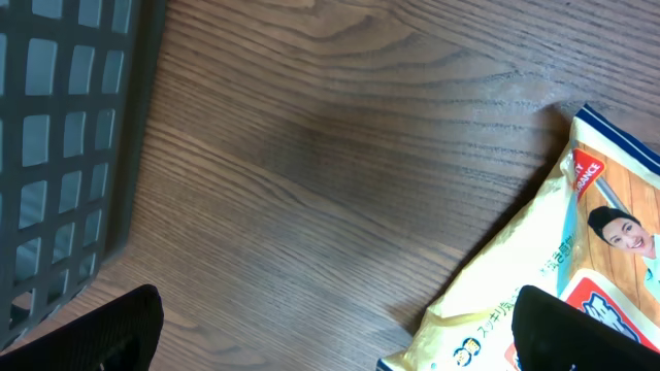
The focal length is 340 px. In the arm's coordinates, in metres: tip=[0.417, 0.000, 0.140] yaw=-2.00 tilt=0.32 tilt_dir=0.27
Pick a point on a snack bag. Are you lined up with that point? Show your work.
Snack bag: pixel (575, 246)
Where the gripper would land: (373, 191)
Gap right in the image ~ 0.115 m
Gap up in the image ~ -0.017 m
Image right, in the arm's axes = (cos(yaw), sin(yaw)) = (cos(-2.00), sin(-2.00)) = (-0.416, -0.909)
Image up, in the arm's axes = (-sin(yaw), cos(yaw)) = (0.909, -0.416)
Move = gap right * image right + gap up * image up = 0.115 * (-0.416, -0.909) + (-0.017) * (0.909, -0.416) = (-0.063, -0.097) m
New position = tip + move = (0.417, 0.000) + (-0.063, -0.097) = (0.354, -0.097) m
Distance to move = sqrt((-0.063)**2 + (-0.097)**2) = 0.116 m
Lined up (within 0.02 m)? 0.116 >= 0.02, so no
